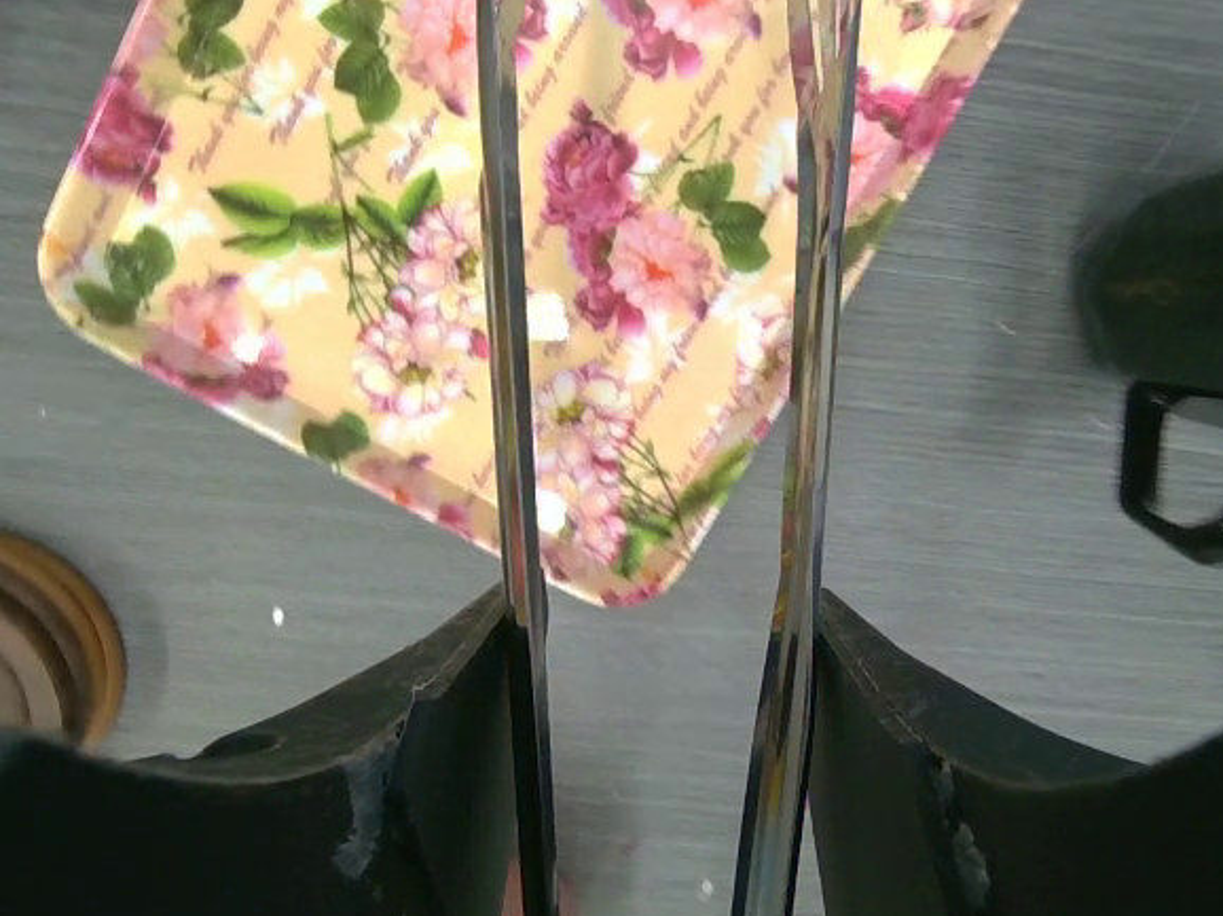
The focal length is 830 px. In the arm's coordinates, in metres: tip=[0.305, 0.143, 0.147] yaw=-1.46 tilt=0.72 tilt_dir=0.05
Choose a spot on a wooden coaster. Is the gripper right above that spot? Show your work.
Wooden coaster: pixel (58, 627)
Spot straight below the gripper: (652, 496)
Offset right in the image ≈ -0.184 m
Offset up in the image ≈ -0.036 m
Image right, in the arm's axes = (cos(yaw), sin(yaw)) = (cos(-1.46), sin(-1.46)) = (0.111, -0.994)
Image up, in the arm's axes = (-sin(yaw), cos(yaw)) = (0.994, 0.111)
Move = offset right × image right + offset up × image up = -0.184 × (0.111, -0.994) + (-0.036) × (0.994, 0.111) = (-0.056, 0.179) m
Target = tip + move = (0.305, 0.143) + (-0.056, 0.179) = (0.249, 0.322) m
Distance to move = √((-0.056)² + 0.179²) = 0.188 m
Lined up (within 0.02 m)? 0.188 ≥ 0.02, so no
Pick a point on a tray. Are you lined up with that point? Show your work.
Tray: pixel (261, 235)
Spot straight below the gripper: (652, 496)
Offset right in the image ≈ -0.121 m
Offset up in the image ≈ 0.083 m
Image right, in the arm's axes = (cos(yaw), sin(yaw)) = (cos(-1.46), sin(-1.46)) = (0.111, -0.994)
Image up, in the arm's axes = (-sin(yaw), cos(yaw)) = (0.994, 0.111)
Move = offset right × image right + offset up × image up = -0.121 × (0.111, -0.994) + 0.083 × (0.994, 0.111) = (0.069, 0.129) m
Target = tip + move = (0.305, 0.143) + (0.069, 0.129) = (0.374, 0.272) m
Distance to move = √(0.069² + 0.129²) = 0.146 m
Lined up (within 0.02 m)? 0.146 ≥ 0.02, so no
